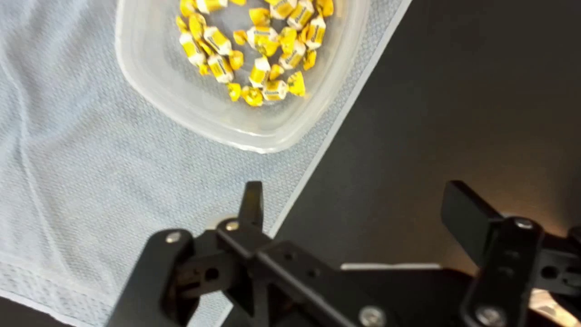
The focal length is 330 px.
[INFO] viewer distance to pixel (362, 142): 13.5 in.
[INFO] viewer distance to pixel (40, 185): 14.1 in.
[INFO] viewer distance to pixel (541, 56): 12.3 in.
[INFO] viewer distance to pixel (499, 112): 13.0 in.
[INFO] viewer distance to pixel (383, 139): 13.4 in.
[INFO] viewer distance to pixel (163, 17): 11.6 in.
